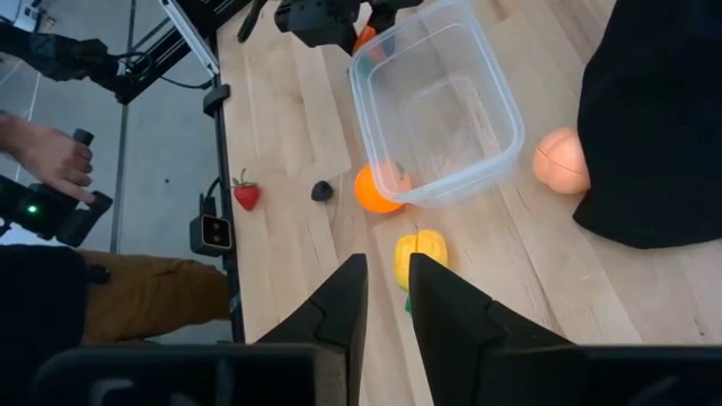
### After rotating the image 360 degrees, does the peach-coloured ball appear to the left of the strawberry @ (246, 191)?
[a] no [b] yes
[a]

### If the wrist rolled 180 degrees so the camera is upside down, would the peach-coloured ball show up to the left or right of the strawberry @ (246, 191)?
[a] left [b] right
[a]

### When painting this scene from back to front, would the strawberry @ (246, 191) be painted before the peach-coloured ball?
[a] yes [b] no
[a]

### In 'the strawberry @ (246, 191) is ___ the camera than the peach-coloured ball', which phrase, farther from or closer to, would make the sentence right?
[a] farther from [b] closer to
[a]

